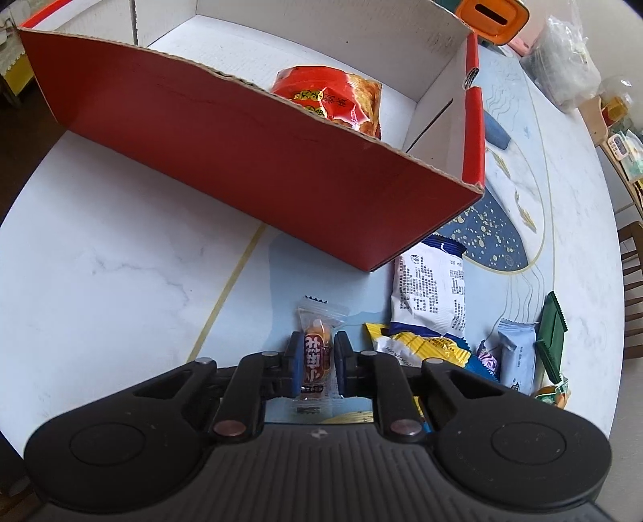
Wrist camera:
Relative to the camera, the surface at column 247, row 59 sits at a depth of 0.220 m.
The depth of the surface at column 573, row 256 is 0.288 m.
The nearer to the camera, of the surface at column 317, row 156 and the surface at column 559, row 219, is the surface at column 317, row 156.
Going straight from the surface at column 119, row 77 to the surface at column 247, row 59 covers 0.170 m.
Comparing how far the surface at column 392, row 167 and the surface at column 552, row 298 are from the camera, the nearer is the surface at column 392, row 167.
